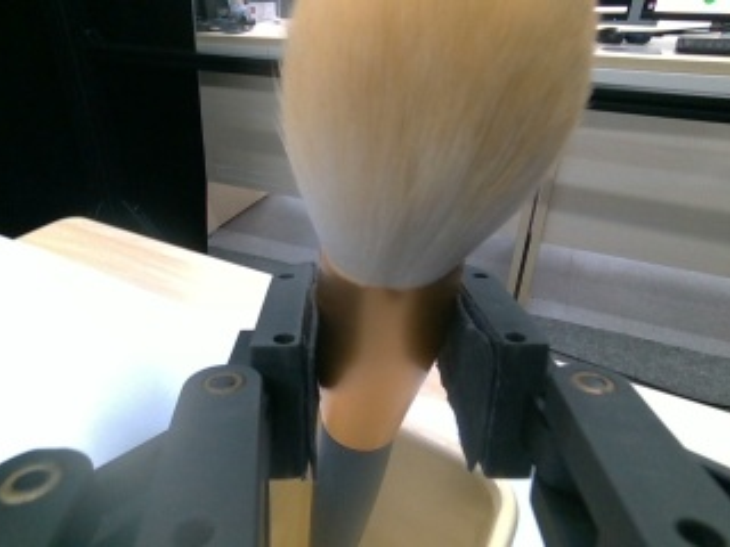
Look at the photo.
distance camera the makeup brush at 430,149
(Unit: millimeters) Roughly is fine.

About 62 millimeters.

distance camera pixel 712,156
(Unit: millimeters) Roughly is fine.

About 1130 millimeters.

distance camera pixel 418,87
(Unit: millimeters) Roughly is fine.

About 58 millimeters.

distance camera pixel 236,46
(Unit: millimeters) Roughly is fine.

About 1178 millimeters.

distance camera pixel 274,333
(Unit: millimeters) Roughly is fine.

About 78 millimeters.

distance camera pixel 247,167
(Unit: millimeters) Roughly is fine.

About 1629 millimeters.

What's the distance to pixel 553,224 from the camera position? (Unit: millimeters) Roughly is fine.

About 1360 millimeters.

